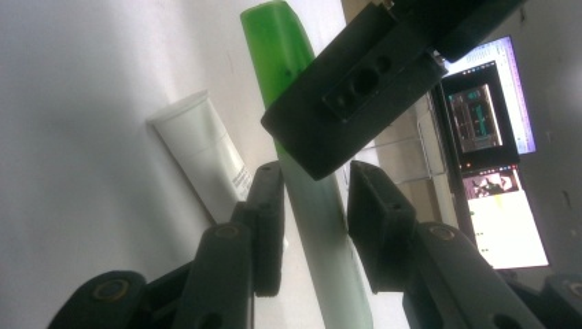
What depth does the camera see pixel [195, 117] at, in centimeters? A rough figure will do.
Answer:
Close to 11 cm.
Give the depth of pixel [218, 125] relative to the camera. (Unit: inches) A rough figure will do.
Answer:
It's roughly 5 in from the lens.
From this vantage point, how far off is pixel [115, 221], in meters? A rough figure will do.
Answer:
0.10 m from the camera.
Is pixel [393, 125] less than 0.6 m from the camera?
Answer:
yep
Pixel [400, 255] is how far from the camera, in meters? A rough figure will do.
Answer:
It's 0.07 m away.
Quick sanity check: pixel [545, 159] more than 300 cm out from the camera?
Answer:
nope
